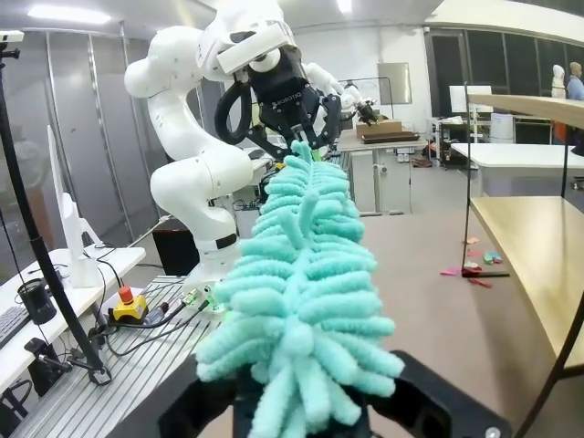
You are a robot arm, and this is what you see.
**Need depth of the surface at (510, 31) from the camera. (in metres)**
approximately 5.066 metres

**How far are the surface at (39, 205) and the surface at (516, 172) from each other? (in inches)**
approximately 138.4 inches

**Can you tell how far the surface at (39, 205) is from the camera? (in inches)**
approximately 91.4 inches

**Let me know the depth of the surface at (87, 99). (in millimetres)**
approximately 2776 millimetres

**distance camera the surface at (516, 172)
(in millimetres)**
approximately 1346 millimetres

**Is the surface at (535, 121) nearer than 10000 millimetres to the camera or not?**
yes

